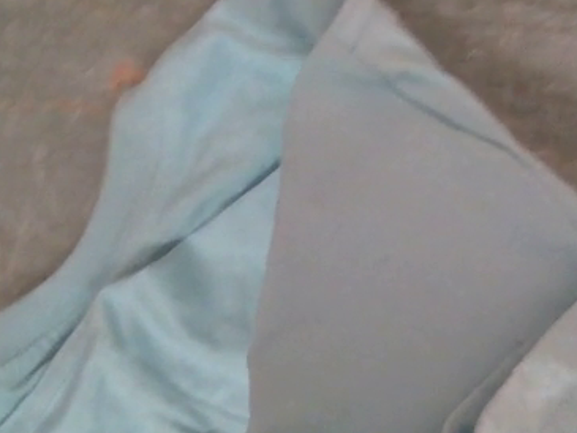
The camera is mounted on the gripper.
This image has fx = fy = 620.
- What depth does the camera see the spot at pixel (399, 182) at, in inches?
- I'd say 10.3 in.
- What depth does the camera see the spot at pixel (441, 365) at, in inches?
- I'd say 10.2 in.
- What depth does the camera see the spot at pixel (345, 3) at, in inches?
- I'd say 10.2 in.
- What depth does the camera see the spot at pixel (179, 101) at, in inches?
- I'd say 10.5 in.
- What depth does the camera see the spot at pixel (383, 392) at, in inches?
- I'd say 10.1 in.
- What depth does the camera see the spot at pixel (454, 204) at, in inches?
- I'd say 10.3 in.
